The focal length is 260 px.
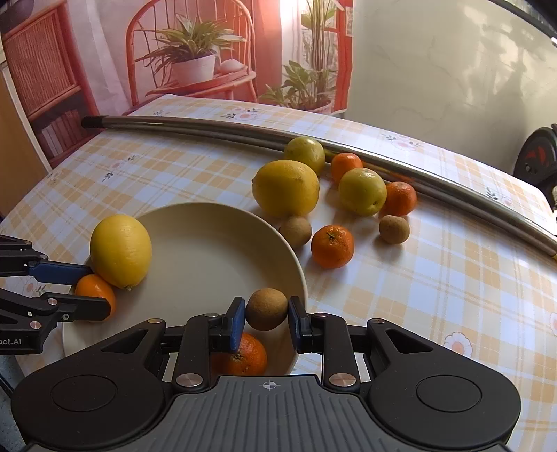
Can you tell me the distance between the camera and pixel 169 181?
305 millimetres

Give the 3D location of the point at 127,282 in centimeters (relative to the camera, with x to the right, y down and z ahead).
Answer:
(-10.8, 3.0, 18.0)

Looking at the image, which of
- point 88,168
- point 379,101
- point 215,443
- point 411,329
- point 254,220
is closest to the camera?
point 215,443

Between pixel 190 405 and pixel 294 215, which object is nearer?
pixel 190 405

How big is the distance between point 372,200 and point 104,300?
0.24 m

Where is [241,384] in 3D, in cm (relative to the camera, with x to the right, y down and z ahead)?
(-0.6, 3.3, 5.5)

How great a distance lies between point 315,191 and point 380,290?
10.1cm

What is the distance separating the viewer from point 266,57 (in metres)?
0.74

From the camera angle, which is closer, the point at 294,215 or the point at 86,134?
the point at 294,215

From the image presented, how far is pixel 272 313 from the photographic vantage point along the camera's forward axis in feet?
0.45

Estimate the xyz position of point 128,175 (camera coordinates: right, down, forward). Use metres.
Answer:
(-0.198, -0.097, 0.325)

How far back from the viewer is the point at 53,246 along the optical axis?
0.25m

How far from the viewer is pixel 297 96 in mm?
918

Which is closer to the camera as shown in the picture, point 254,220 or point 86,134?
point 254,220

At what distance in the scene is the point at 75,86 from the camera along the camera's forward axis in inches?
18.17

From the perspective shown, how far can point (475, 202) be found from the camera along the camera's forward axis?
0.22 meters

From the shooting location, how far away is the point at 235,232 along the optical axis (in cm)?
22.3

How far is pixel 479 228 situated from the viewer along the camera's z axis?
22.5 centimetres

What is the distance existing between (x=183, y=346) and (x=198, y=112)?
0.48 m

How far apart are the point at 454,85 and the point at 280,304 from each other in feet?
4.53

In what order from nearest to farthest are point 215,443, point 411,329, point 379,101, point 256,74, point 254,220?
point 215,443, point 411,329, point 254,220, point 256,74, point 379,101

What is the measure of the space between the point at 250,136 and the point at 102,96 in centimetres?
56.1

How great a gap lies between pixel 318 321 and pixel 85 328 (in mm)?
189
